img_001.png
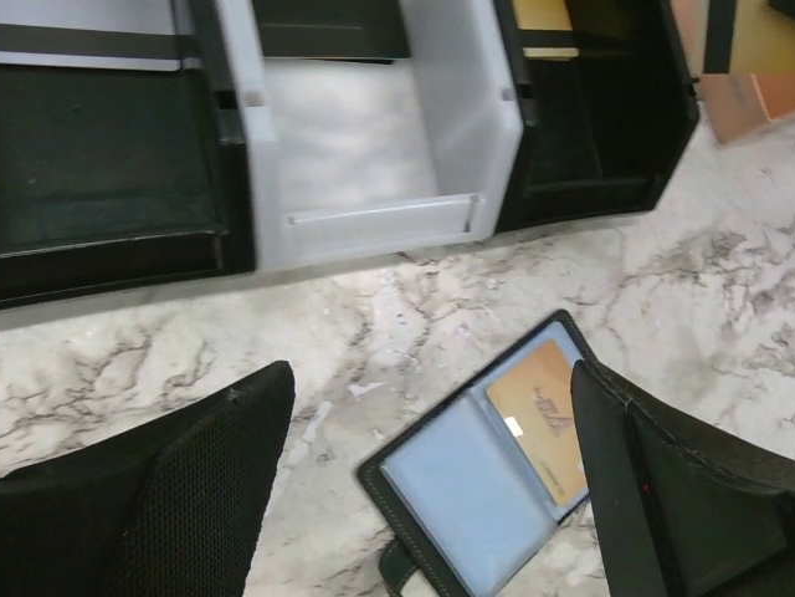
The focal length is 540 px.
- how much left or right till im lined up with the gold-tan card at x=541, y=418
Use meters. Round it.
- That's 0.06 metres to the right.
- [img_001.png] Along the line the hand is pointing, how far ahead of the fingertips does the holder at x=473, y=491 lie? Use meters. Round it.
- 0.03 metres from the fingertips.
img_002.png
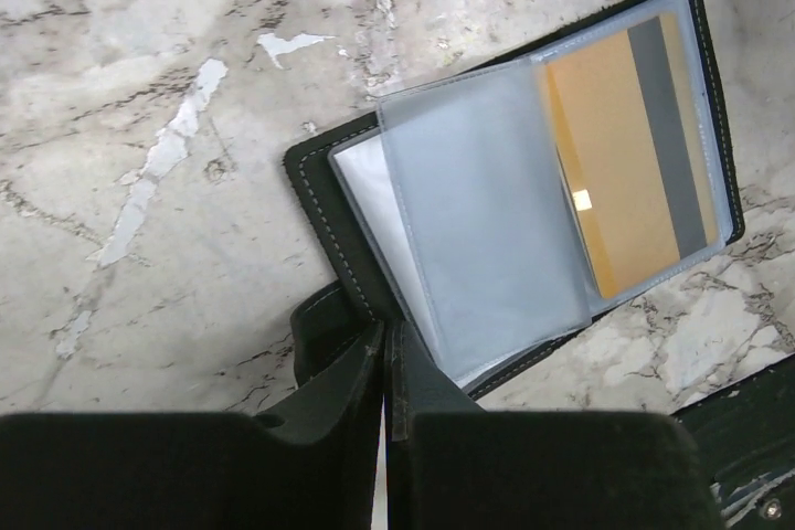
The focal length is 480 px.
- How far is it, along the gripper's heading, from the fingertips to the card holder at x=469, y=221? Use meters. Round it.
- 0.03 metres in the pointing direction.
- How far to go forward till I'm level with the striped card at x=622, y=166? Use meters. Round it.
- Still 0.05 metres.
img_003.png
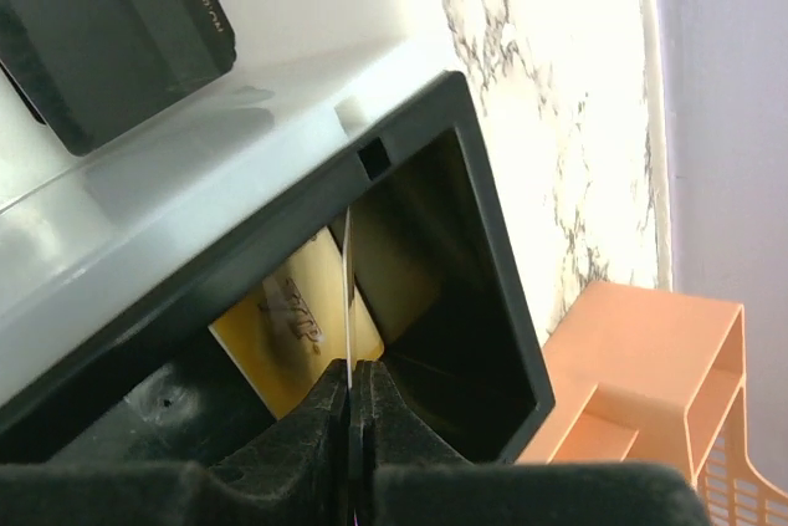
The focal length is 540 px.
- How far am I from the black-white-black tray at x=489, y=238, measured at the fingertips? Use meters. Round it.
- Distance is 0.05 metres.
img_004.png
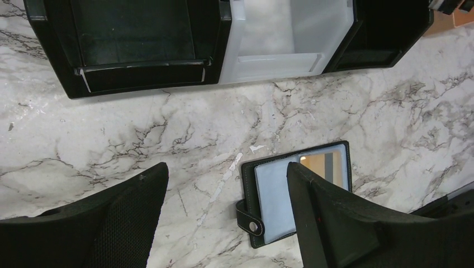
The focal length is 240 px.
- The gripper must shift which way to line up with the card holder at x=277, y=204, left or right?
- The answer is right.
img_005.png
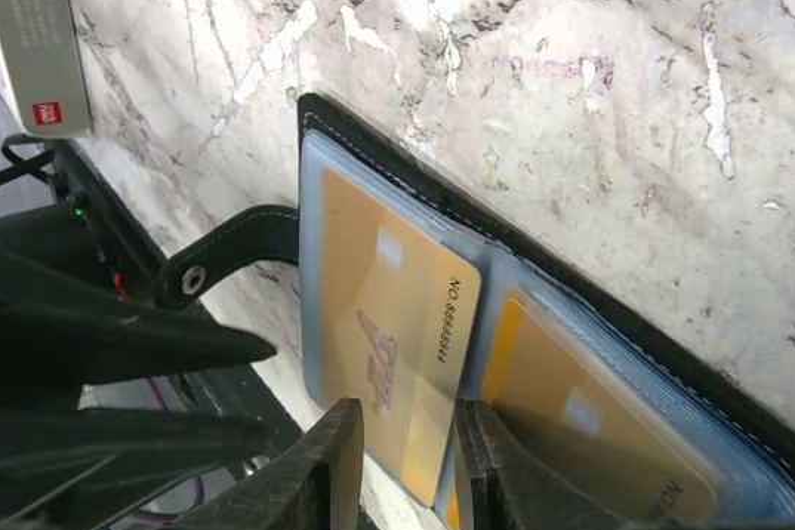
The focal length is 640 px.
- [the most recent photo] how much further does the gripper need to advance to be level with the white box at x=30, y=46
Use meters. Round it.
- Approximately 0.22 metres.
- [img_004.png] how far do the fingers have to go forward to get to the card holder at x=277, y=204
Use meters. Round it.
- 0.04 metres.
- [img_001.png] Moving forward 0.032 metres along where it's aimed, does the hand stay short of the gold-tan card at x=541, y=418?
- yes
